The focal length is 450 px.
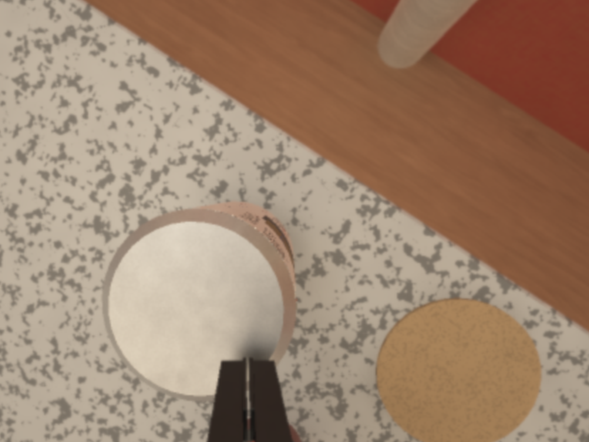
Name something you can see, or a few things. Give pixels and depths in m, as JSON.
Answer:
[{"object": "can", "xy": [201, 296], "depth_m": 0.143}, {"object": "coaster", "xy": [458, 374], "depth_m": 0.267}]

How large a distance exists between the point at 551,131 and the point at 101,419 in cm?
96.0

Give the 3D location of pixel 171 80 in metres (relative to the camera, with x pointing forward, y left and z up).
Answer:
(0.258, 0.072, 0.081)

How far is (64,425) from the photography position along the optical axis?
0.886 ft

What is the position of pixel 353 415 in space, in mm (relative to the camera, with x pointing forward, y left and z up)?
(272, -34, -116)

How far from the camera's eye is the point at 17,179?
26.0 cm

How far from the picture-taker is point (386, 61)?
3.053 ft

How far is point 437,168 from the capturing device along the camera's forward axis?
0.953 meters

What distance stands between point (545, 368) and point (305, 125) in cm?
73.8

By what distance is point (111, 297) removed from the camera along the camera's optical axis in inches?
5.60

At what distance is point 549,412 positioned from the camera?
0.273 metres

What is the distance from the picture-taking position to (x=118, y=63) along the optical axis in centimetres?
25.7

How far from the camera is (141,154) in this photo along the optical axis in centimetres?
26.0
